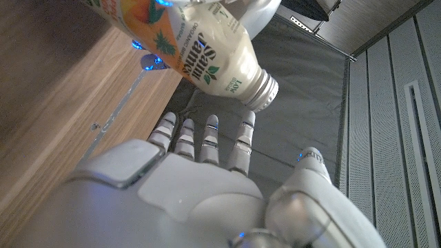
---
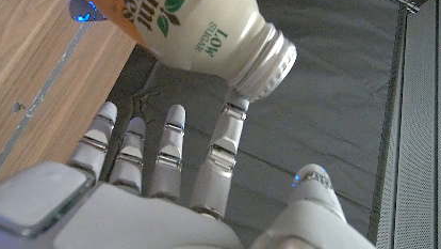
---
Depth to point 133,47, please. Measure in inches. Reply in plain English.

From the look of it, point 133,47 is 24.6 in from the camera.

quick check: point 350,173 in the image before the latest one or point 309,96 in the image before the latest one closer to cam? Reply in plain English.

Of point 350,173 in the image before the latest one and point 309,96 in the image before the latest one, the camera is closer to point 309,96 in the image before the latest one.

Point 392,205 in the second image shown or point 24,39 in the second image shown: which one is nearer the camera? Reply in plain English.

Of point 24,39 in the second image shown and point 392,205 in the second image shown, the one nearer the lens is point 24,39 in the second image shown.

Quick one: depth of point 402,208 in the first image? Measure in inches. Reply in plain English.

Looking through the camera, point 402,208 in the first image is about 42.4 in away.

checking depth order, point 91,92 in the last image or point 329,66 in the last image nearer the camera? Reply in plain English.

Point 91,92 in the last image and point 329,66 in the last image differ in depth, and the closer of them is point 91,92 in the last image.

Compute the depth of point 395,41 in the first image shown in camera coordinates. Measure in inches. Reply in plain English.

The estimated depth of point 395,41 in the first image shown from the camera is 60.2 in.

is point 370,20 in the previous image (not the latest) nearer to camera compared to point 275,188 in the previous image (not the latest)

No.

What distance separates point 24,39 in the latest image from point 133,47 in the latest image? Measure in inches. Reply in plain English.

A string stretched from point 24,39 in the latest image to point 133,47 in the latest image would measure 16.5 in.

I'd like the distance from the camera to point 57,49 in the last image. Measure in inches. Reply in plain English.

Seen from the camera, point 57,49 in the last image lies at a depth of 11.1 in.

